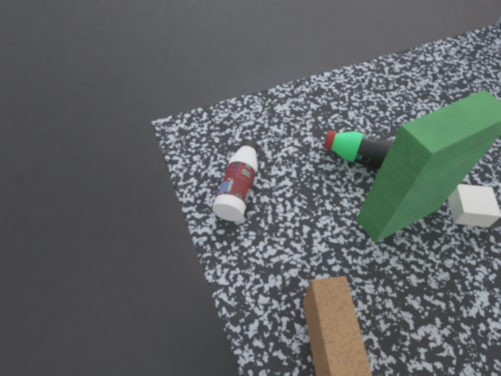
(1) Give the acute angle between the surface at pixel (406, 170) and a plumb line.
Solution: 0 deg
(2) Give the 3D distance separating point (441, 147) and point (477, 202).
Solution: 208 millimetres
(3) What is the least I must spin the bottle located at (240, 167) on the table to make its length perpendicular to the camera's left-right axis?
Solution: 15 deg
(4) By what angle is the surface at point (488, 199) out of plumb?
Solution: 90 deg
